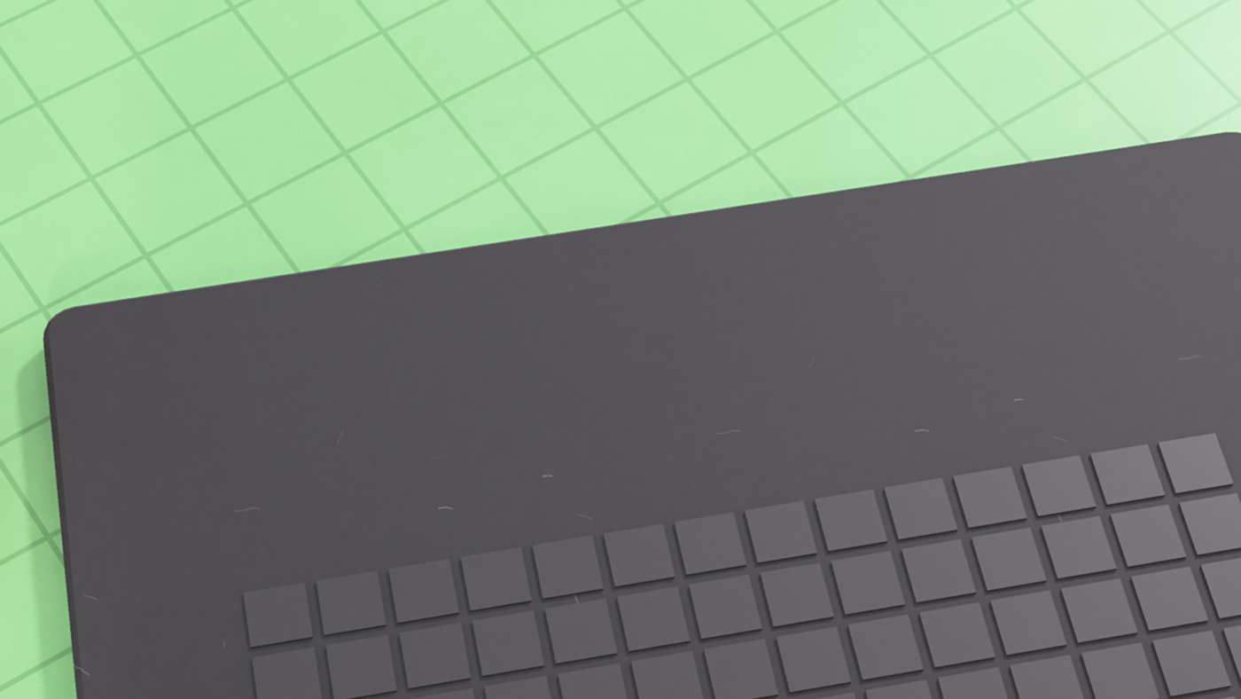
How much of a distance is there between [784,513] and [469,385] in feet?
0.31

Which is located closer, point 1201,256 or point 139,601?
point 139,601

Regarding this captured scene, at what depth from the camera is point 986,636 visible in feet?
2.32

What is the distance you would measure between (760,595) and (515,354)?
99mm

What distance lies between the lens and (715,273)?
77.0 centimetres

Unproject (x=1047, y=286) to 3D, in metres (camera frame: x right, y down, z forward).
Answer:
(0.119, -0.018, 0.769)

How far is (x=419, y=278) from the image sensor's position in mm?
769

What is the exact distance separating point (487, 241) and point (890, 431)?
0.433 feet

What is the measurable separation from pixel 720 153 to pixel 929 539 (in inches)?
5.74

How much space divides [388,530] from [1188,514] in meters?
0.21

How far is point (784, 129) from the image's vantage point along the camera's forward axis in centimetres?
81.3

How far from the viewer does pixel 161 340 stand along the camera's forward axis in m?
0.76

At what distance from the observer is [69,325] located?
2.490 feet

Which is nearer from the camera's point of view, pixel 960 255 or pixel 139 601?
pixel 139 601

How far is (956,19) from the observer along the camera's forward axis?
32.96 inches

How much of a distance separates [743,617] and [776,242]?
0.394 feet

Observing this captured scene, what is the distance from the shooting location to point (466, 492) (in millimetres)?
731

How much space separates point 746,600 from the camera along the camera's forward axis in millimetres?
713

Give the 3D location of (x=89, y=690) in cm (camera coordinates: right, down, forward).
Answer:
(-13.5, 8.7, 69.8)

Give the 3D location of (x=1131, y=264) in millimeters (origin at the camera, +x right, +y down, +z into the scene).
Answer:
(144, -24, 773)
